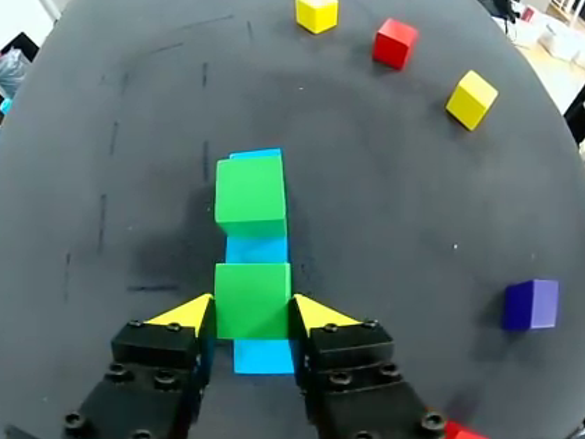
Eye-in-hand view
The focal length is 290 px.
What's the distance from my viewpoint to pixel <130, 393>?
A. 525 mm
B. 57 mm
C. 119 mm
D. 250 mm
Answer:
B
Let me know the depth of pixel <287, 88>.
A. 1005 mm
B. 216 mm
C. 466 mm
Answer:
B
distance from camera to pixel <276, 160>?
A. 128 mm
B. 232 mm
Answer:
A
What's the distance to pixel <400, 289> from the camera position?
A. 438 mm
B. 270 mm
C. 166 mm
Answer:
C
